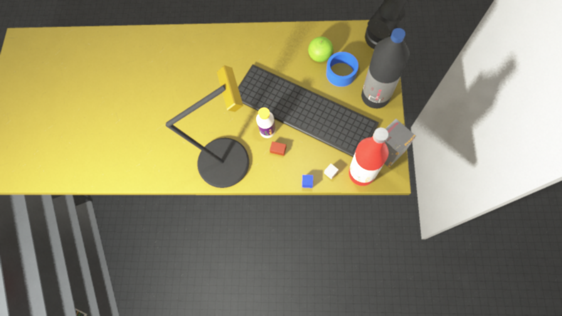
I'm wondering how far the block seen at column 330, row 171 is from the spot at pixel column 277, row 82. Roughly 33 centimetres.
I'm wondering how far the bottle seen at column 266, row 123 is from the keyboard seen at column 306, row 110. Roughly 16 centimetres.
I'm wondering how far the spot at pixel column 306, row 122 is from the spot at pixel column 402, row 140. Roughly 29 centimetres.
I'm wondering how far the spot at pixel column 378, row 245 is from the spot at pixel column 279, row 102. Roughly 110 centimetres.
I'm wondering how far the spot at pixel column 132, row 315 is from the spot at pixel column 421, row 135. Roughly 167 centimetres.
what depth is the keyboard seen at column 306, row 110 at I'd say 120 centimetres.
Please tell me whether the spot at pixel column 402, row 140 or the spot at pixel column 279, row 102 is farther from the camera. It's the spot at pixel column 279, row 102.
